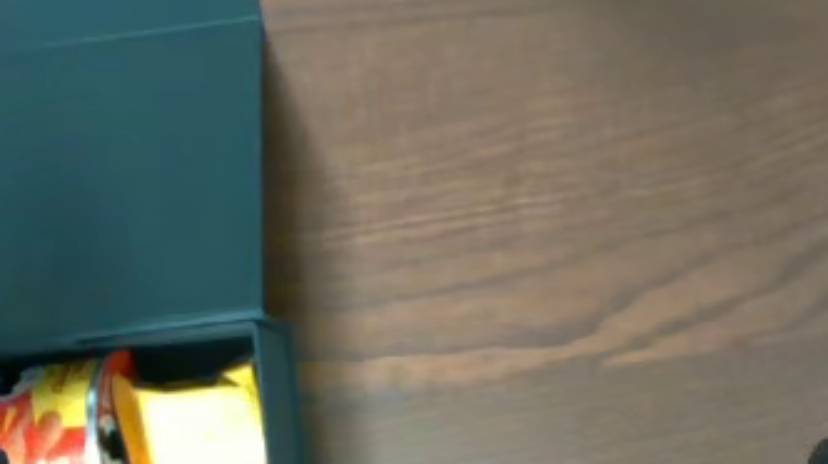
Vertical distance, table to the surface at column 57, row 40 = 0 cm
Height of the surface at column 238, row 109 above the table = 3 cm
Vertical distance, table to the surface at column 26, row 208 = 5 cm
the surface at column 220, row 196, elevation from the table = 6 cm
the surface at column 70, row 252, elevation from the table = 6 cm
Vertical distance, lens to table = 41 cm
